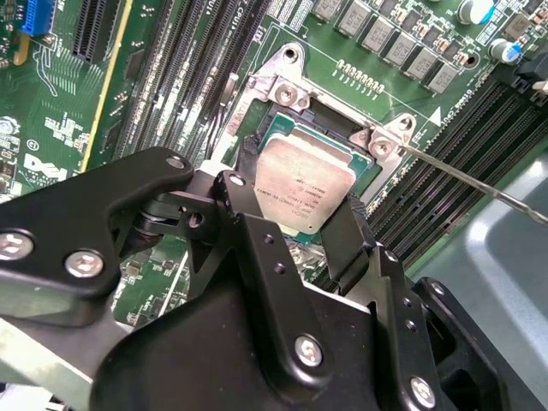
Depth comparison of point <253, 370> and point <433, 128>: the farther is point <433, 128>.
Of the two, point <78, 129> and point <338, 300>, the one nearest the camera is point <338, 300>.
The vector from point <446, 44> to point <209, 276> has a length of twelve centimetres.
